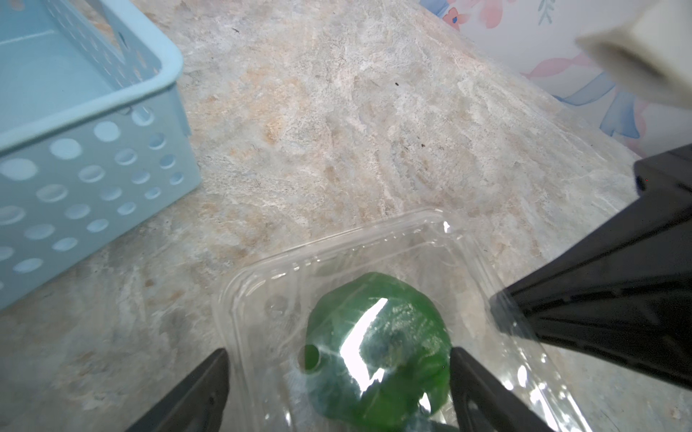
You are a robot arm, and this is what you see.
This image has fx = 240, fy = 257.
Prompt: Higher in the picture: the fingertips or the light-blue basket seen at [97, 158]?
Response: The light-blue basket seen at [97, 158]

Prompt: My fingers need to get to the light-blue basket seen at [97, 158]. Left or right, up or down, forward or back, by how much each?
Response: 109 millimetres left, 62 millimetres up, 46 millimetres forward

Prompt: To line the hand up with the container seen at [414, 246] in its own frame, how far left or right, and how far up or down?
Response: 61 millimetres right, 23 millimetres down

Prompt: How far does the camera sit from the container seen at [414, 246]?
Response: Approx. 203 millimetres

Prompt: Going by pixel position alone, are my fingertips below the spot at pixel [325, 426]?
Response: No

